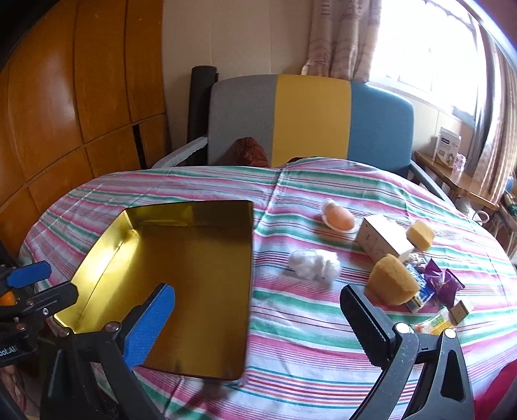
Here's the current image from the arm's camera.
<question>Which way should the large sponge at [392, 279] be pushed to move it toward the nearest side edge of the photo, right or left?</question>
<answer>right</answer>
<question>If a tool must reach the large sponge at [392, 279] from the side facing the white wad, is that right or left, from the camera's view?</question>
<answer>left</answer>
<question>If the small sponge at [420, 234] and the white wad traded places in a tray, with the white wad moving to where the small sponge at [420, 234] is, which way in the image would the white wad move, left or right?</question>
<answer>right</answer>
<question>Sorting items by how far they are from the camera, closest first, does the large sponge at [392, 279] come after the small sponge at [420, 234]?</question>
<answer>no</answer>
